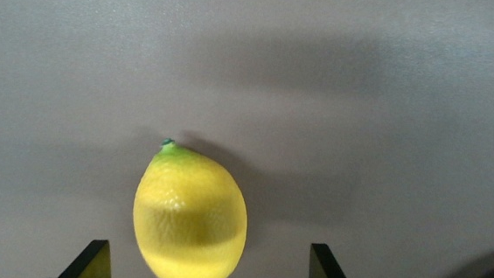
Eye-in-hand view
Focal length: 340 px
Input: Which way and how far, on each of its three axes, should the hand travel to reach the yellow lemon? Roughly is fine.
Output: 11 mm left, 26 mm up and 8 mm forward, gripper frame.
